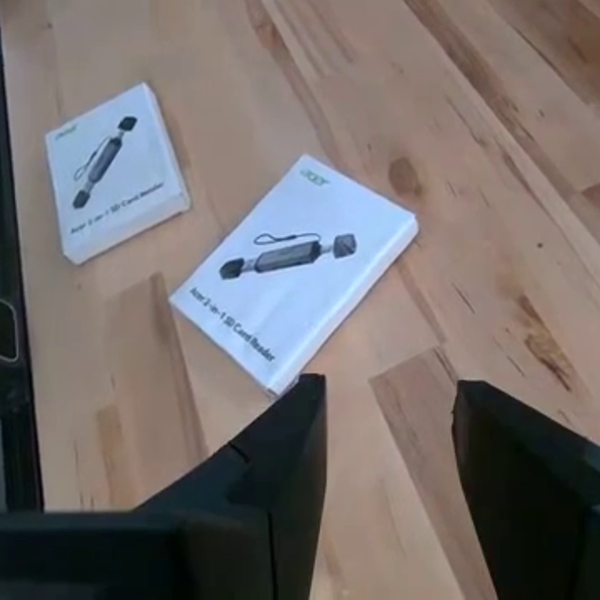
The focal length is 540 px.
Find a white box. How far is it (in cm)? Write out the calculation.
Position in the image: (110, 152)
Edges: (55, 201), (171, 143)
Size in the image = √((171 − 55)² + (201 − 143)²) = 130 px
Physical size ≈ 8.7 cm
Distance from the camera = focal length × physical size / size in the image = 540 × 8.7 / 130 = 36.1 cm
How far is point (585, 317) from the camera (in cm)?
25.4
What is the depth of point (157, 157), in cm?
35.2
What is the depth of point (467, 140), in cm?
31.5
